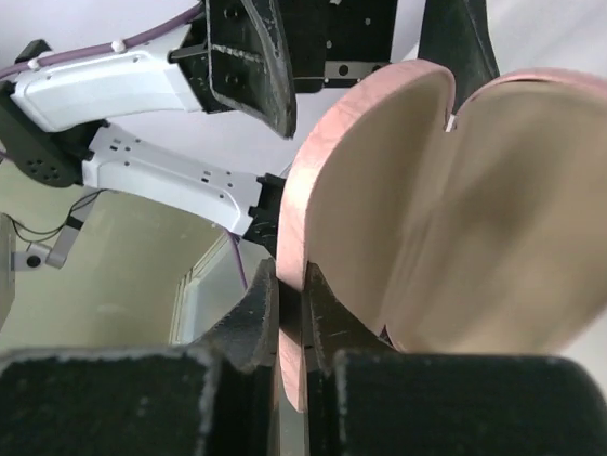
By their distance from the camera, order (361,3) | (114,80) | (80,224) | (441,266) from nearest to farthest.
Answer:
(441,266) → (361,3) → (114,80) → (80,224)

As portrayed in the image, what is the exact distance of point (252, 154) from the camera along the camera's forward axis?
0.843 meters

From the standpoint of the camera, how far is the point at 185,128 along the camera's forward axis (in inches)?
31.06

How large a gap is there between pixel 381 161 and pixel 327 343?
0.085m

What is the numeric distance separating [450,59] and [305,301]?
0.482 feet

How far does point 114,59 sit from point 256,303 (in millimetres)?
330

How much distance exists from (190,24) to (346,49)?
0.167 m

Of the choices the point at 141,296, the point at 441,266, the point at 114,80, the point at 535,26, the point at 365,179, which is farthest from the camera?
the point at 141,296

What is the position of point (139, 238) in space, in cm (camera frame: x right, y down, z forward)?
(-86.7, 5.7, 221.3)

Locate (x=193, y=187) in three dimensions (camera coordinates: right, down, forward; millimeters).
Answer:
(-124, -45, 474)

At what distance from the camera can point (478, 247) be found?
0.612ft

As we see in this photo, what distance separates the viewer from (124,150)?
18.16 inches

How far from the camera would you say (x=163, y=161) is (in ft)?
1.552

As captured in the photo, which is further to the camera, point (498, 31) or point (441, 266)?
point (498, 31)

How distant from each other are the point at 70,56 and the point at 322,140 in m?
0.362

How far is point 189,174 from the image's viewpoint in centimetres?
47.8

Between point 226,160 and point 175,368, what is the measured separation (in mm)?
841

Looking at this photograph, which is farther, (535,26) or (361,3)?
(535,26)

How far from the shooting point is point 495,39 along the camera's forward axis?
1.727 feet

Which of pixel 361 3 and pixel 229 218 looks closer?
pixel 361 3

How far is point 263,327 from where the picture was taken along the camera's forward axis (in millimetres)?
88

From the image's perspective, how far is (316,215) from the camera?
0.130 meters

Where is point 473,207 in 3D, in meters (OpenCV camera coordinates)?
(0.072, -0.009, 0.180)
